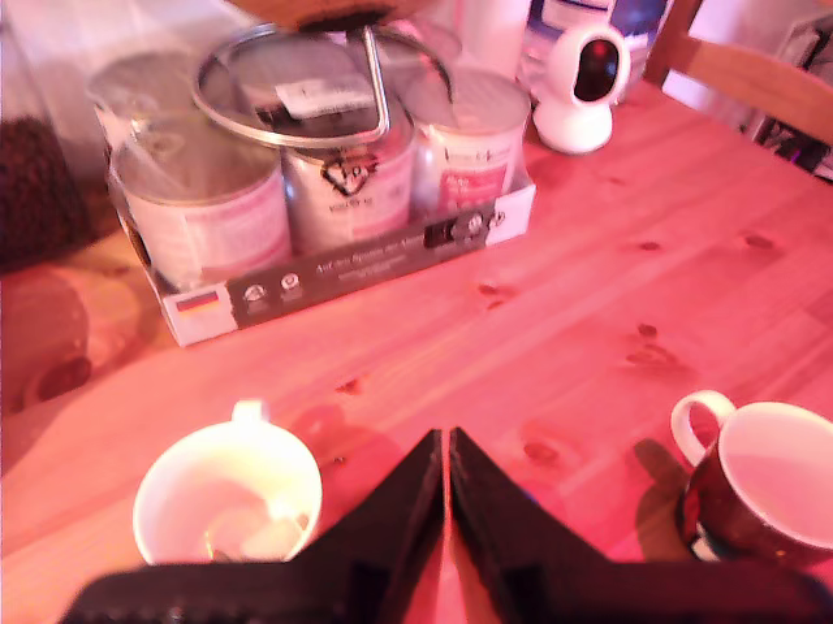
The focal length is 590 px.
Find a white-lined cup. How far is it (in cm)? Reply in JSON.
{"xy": [229, 506], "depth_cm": 33.7}
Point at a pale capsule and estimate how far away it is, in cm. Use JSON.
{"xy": [263, 531], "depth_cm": 33.3}
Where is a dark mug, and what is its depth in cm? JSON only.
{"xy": [762, 492], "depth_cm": 34.0}
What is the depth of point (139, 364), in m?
0.410
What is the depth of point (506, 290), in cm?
48.5
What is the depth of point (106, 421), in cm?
37.9
